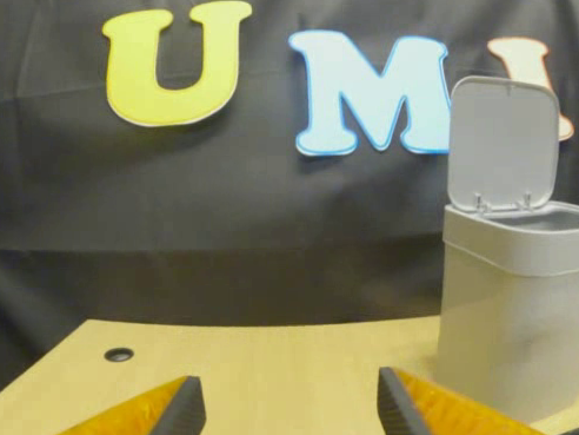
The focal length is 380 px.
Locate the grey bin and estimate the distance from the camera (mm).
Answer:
(533,315), 336 mm

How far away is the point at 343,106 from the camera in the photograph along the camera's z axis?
77.0 centimetres

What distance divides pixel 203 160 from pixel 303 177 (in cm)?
21.7

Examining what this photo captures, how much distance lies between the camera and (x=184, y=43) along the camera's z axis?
771mm

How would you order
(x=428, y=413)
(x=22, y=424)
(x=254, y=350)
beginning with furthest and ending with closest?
(x=254, y=350) → (x=22, y=424) → (x=428, y=413)

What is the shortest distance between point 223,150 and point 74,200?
1.230 ft

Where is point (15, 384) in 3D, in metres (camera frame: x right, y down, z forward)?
(-0.499, 0.348, 0.488)

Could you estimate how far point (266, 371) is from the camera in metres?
0.621

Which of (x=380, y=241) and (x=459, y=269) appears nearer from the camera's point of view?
(x=459, y=269)

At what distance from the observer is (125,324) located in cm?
80.3

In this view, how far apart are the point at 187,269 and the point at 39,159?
18.66 inches

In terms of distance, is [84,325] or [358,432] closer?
[358,432]

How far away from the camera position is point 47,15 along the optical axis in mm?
705

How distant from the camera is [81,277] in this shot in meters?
0.796

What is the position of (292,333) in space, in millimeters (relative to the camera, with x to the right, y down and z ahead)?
(7, 283, 778)

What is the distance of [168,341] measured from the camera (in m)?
0.734

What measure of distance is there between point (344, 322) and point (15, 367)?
0.949 meters

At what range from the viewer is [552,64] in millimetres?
791
